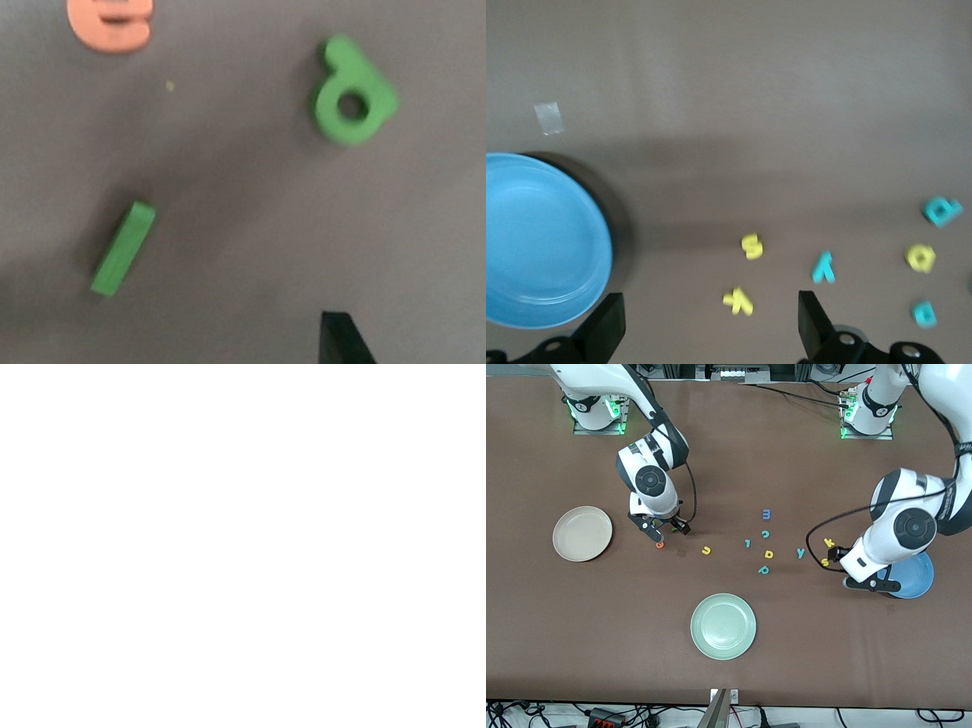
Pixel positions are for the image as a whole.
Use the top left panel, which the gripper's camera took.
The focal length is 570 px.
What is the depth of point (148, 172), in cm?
18.6
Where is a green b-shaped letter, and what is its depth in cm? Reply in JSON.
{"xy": [352, 92], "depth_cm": 18.7}
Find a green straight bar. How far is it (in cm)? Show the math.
Position in the image: (121, 247)
Edges: (99, 294), (147, 204)
Span in the image = √((147 - 99)² + (294 - 204)²) = 102 px
Physical span ≈ 3.4 cm
Distance from the camera = focal length · physical span / span in the image = 570 · 3.4 / 102 = 19.0 cm
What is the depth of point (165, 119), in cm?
18.3
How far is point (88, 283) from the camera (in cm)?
19.0
